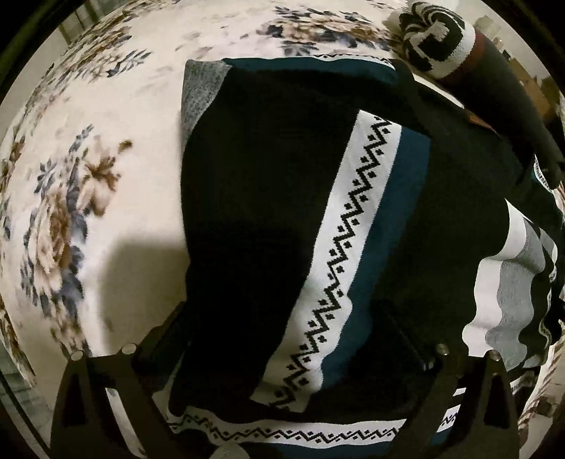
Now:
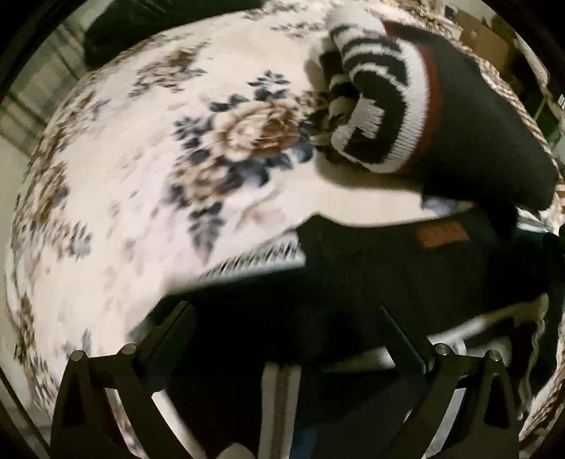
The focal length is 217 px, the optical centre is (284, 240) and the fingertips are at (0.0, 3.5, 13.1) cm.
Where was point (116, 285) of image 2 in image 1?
[170, 74]
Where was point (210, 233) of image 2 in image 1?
[302, 50]
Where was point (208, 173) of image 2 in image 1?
[308, 28]
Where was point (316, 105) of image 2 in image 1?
[391, 37]
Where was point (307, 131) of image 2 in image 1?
[386, 44]
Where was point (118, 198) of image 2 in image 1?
[200, 30]
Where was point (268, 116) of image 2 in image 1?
[356, 27]
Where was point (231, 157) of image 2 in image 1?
[328, 28]
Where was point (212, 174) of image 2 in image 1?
[311, 29]
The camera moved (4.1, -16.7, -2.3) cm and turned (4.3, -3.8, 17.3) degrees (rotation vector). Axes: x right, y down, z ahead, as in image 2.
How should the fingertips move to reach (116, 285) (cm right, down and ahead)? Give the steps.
In image 1: (170, 74)
Lens distortion: too large to triangulate
Depth by eye ≈ 18.4 cm
Right of the camera ≈ -18.9 cm
Down from the camera ≈ 5.1 cm
From the fingertips = (right, down, depth) - fingertips = (-18.9, 5.1, 18.4) - (0.0, 3.5, 13.1) = (-18.9, 1.6, 5.3) cm
Would the fingertips close on that exact spot? no
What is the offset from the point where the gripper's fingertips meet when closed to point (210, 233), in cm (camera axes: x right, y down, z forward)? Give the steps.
In image 1: (302, 50)
Lens distortion: too large to triangulate
Depth by eye ≈ 18.9 cm
Right of the camera ≈ -6.8 cm
Down from the camera ≈ -0.6 cm
From the fingertips = (right, down, depth) - fingertips = (-6.8, -0.6, 18.9) - (0.0, 3.5, 13.1) = (-6.8, -4.1, 5.8) cm
Would the fingertips close on that exact spot? no
